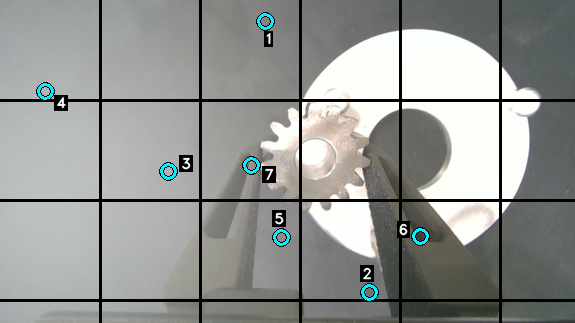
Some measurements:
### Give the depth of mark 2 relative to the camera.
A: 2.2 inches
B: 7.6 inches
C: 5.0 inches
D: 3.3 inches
B

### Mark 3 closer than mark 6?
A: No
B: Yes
A

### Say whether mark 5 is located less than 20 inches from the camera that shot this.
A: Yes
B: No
A

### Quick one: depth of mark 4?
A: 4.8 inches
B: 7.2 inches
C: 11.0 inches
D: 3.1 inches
B

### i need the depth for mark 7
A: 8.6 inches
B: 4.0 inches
B

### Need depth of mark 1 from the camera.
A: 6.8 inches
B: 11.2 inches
A

